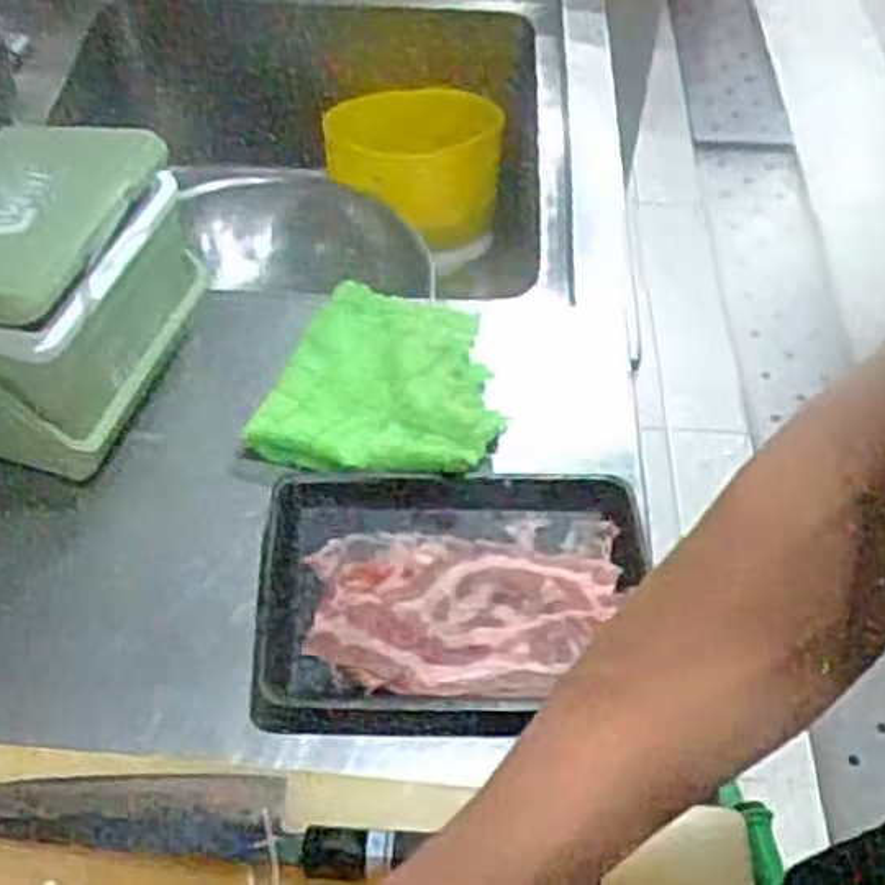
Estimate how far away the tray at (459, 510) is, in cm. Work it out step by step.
Opposite edges: (258, 569), (645, 569)
Actual size ≈ 22.5 cm
Apparent size = 645 − 258 = 387 px
Focal length ≈ 1120 px
Depth = focal length × actual size / apparent size = 1120 × 22.5 / 387 = 65.1 cm
